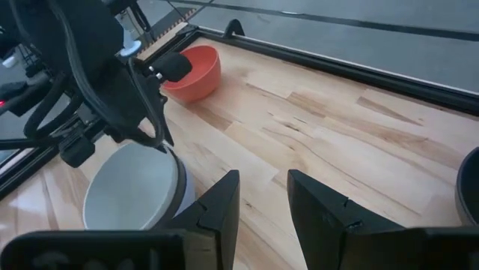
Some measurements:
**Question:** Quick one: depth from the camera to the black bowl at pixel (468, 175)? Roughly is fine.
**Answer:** Depth: 244 mm.

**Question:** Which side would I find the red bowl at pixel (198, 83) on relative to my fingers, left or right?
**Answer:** It's left for the red bowl at pixel (198, 83).

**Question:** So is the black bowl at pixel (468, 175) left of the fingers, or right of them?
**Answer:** My answer: right.

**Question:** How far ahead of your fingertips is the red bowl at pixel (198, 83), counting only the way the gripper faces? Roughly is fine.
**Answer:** Around 419 mm forward.

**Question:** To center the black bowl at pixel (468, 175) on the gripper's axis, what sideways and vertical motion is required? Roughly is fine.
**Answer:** Go 220 mm right and 67 mm down.

